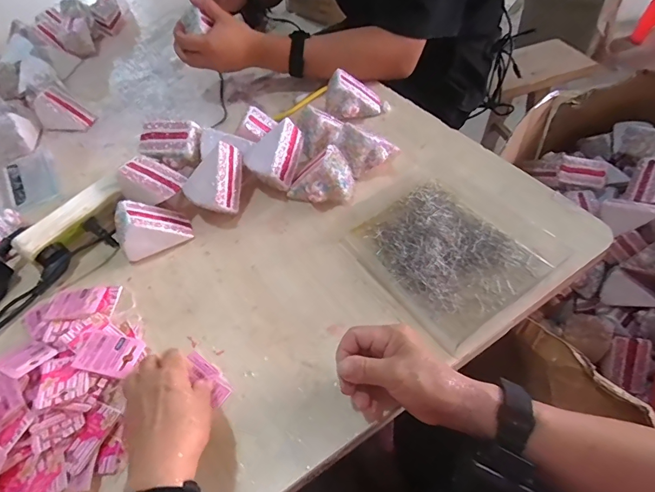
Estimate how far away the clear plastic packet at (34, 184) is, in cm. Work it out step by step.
Edge pixels: (6, 189), (54, 170)
Physical size ≈ 8.1 cm
Size in pixels = √((54 − 6)² + (189 − 170)²) = 52 px
Focal length ≈ 420 px
Depth = focal length × physical size / size in pixels = 420 × 8.1 / 52 = 65.4 cm
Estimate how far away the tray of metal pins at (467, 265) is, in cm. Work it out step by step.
Edge pixels: (394, 191), (509, 306)
Physical size ≈ 19.1 cm
Size in pixels = √((509 − 394)² + (306 − 191)²) = 163 px
Depth = focal length × physical size / size in pixels = 420 × 19.1 / 163 = 49.2 cm
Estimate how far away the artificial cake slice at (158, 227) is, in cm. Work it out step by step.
Edge pixels: (115, 231), (193, 231)
Physical size ≈ 10.0 cm
Size in pixels = 193 − 115 = 78 px
Depth = focal length × physical size / size in pixels = 420 × 10.0 / 78 = 53.8 cm
